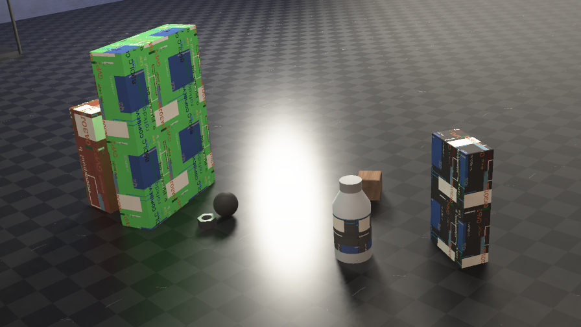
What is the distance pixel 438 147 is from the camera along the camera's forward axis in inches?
34.39

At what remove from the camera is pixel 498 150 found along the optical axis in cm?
122.5

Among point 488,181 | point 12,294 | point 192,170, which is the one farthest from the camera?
point 192,170

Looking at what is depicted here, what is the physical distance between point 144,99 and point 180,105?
0.092 metres

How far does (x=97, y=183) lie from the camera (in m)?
1.091

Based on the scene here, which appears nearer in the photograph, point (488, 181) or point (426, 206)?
point (488, 181)

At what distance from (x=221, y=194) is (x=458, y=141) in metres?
0.382

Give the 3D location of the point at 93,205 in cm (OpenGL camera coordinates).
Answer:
(-33.3, -7.2, -112.7)

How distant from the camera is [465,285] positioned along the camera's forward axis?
839 millimetres

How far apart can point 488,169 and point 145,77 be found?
0.500 m

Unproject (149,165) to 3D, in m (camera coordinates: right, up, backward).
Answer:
(-0.213, -0.002, -1.008)

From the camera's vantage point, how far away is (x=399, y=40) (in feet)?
6.833

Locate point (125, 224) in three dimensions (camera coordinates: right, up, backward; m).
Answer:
(-0.260, -0.095, -1.051)

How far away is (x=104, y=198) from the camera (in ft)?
3.585

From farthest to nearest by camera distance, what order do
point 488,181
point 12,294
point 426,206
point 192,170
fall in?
point 192,170 > point 426,206 > point 12,294 > point 488,181

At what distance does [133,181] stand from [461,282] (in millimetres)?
497

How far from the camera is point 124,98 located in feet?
3.120

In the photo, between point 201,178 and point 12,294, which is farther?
point 201,178

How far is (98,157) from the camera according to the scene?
105.9 cm

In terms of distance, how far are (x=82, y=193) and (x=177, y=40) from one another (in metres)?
0.341

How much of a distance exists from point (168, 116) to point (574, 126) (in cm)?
79.5

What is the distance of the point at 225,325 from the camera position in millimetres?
797

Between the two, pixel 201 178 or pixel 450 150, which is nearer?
pixel 450 150
